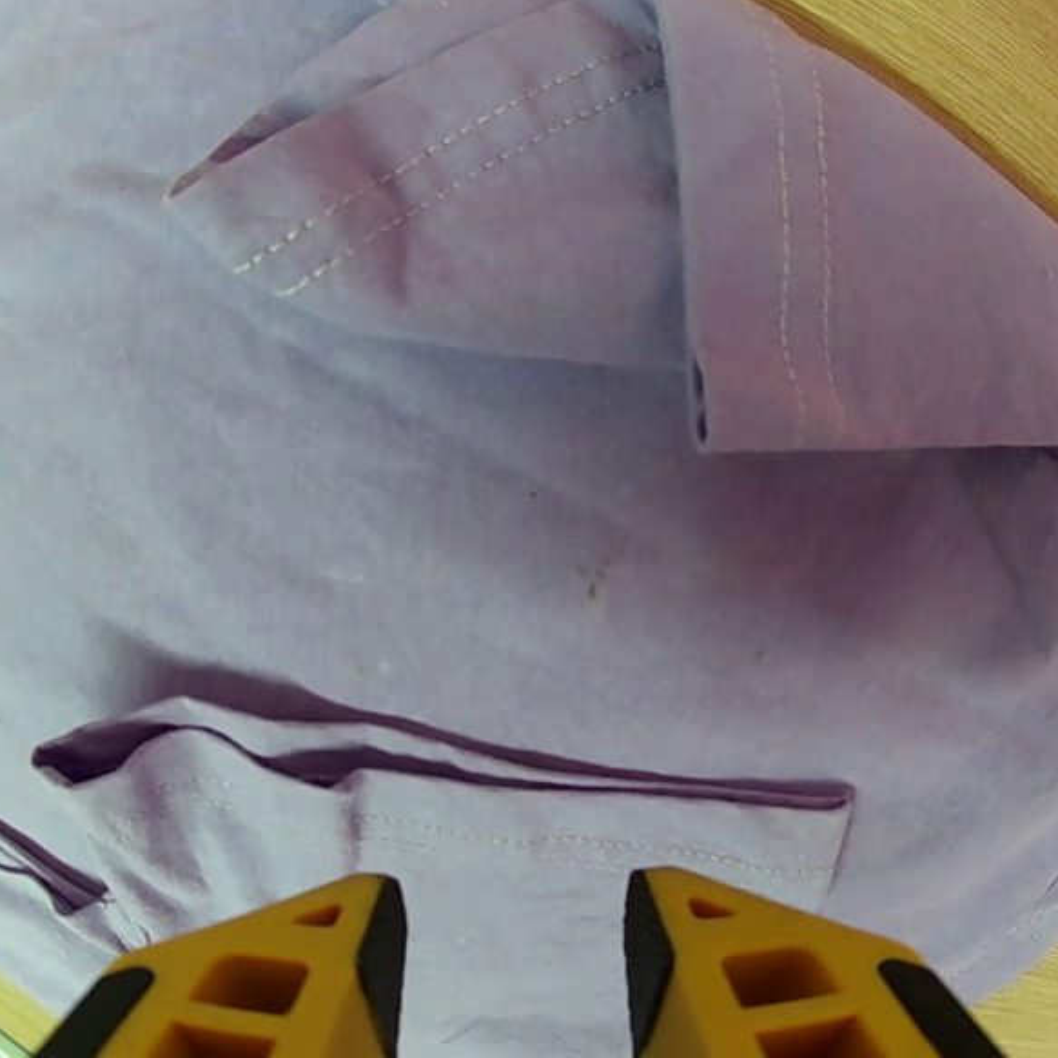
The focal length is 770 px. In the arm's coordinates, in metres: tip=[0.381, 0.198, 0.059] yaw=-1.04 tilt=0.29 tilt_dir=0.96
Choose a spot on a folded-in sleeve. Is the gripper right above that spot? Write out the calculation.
Folded-in sleeve: at (480, 826)
Going straight down, the gripper lands at: (550, 734)
Offset right in the picture ≈ -0.013 m
Offset up in the picture ≈ -0.022 m
Picture right, in the arm's axes = (cos(yaw), sin(yaw)) = (cos(-1.04), sin(-1.04)) = (0.506, -0.862)
Picture up, in the arm's axes = (-sin(yaw), cos(yaw)) = (0.862, 0.506)
Move = offset right × picture right + offset up × picture up = -0.013 × (0.506, -0.862) + (-0.022) × (0.862, 0.506) = (-0.026, 0.000) m
Goal = tip + move = (0.381, 0.198) + (-0.026, 0.000) = (0.355, 0.198) m
Distance to move = √((-0.026)² + 0.000²) = 0.026 m
Lined up (within 0.02 m)? 0.026 ≥ 0.02, so no
